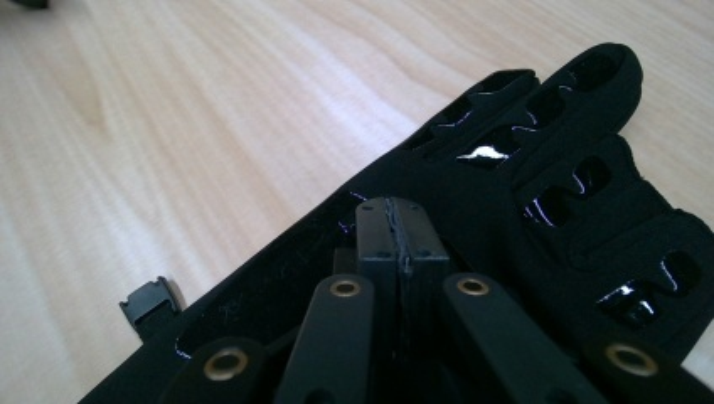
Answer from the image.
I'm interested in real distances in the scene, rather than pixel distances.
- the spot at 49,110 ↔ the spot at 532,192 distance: 0.18 meters.
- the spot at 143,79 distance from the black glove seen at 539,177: 0.15 meters.
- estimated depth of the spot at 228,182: 0.13 meters.
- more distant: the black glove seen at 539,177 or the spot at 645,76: The spot at 645,76.
